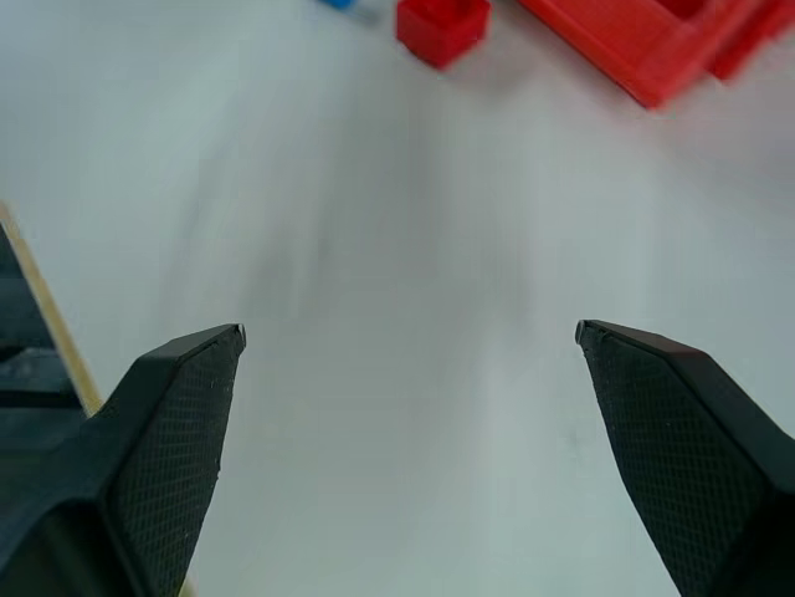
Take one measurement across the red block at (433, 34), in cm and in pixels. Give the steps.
Physical size: about 4.1 cm
Opposite edges: (396, 34), (485, 34)
Size in the image = 485 - 396 = 89 px
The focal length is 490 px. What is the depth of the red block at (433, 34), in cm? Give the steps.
Depth = focal length * physical size / size in the image = 490 * 4.1 / 89 = 22.6 cm
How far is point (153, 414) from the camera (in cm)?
6.4
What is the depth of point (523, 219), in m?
0.204
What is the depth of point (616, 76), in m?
0.198
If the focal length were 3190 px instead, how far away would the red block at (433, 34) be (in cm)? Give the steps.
Depth = focal length * physical size / size in the image = 3190 * 4.1 / 89 = 147.0 cm
